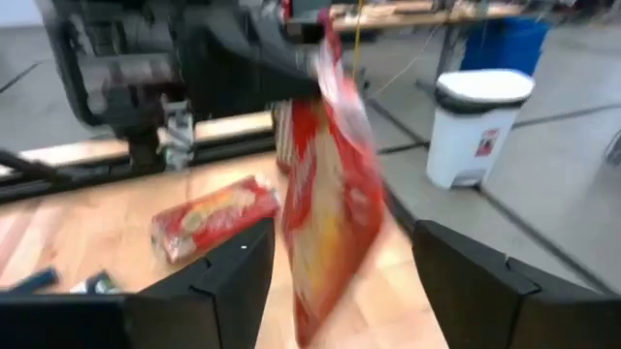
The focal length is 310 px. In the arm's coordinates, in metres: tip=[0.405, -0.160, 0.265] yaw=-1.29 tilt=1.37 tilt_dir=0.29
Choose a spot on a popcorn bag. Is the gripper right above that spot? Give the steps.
Popcorn bag: pixel (333, 213)
Going straight down, the gripper lands at: (339, 305)
Error right in the picture: about -0.002 m
Error up in the picture: about 0.025 m
Picture right, in the arm's axes = (cos(yaw), sin(yaw)) = (cos(-1.29), sin(-1.29)) = (0.277, -0.961)
Picture up, in the arm's axes = (-sin(yaw), cos(yaw)) = (0.961, 0.277)
Move = error right * picture right + error up * picture up = -0.002 * (0.277, -0.961) + 0.025 * (0.961, 0.277) = (0.023, 0.009) m
Target = tip + move = (0.405, -0.160) + (0.023, 0.009) = (0.428, -0.151) m
Distance to move = sqrt(0.023^2 + 0.009^2) = 0.025 m
Lined up (within 0.02 m)? 0.025 >= 0.02, so no
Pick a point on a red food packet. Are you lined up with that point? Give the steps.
Red food packet: pixel (195, 226)
Going straight down, the gripper lands at: (339, 305)
Error right in the picture: about -0.180 m
Error up in the picture: about 0.251 m
Picture right, in the arm's axes = (cos(yaw), sin(yaw)) = (cos(-1.29), sin(-1.29)) = (0.277, -0.961)
Picture up, in the arm's axes = (-sin(yaw), cos(yaw)) = (0.961, 0.277)
Move = error right * picture right + error up * picture up = -0.180 * (0.277, -0.961) + 0.251 * (0.961, 0.277) = (0.191, 0.243) m
Target = tip + move = (0.405, -0.160) + (0.191, 0.243) = (0.596, 0.083) m
Distance to move = sqrt(0.191^2 + 0.243^2) = 0.309 m
Lined up (within 0.02 m)? 0.309 >= 0.02, so no
